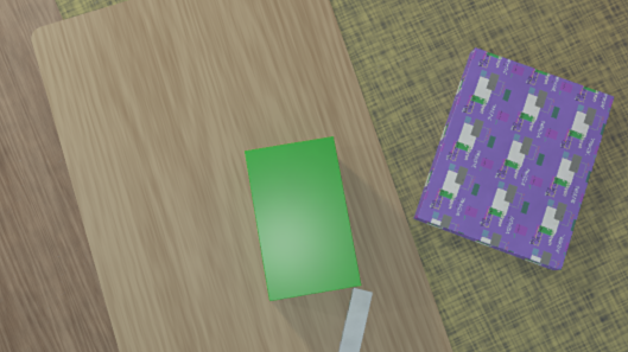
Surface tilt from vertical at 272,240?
Approx. 90 deg
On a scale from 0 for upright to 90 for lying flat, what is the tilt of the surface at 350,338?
Approx. 90 deg
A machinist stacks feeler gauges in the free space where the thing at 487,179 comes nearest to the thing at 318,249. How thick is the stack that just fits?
Approx. 9.8cm
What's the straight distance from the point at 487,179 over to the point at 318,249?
Approx. 25.6cm
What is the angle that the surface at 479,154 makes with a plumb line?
Approx. 90 deg
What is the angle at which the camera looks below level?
Approx. 81 deg
